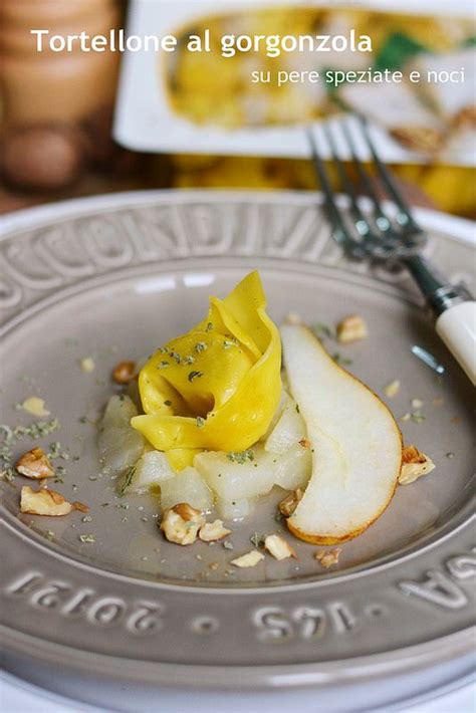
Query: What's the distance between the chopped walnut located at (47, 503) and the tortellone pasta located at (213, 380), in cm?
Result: Approx. 7.0 centimeters
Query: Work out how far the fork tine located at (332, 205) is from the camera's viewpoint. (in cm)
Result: Approx. 64.8 centimeters
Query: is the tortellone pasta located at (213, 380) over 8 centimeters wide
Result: No
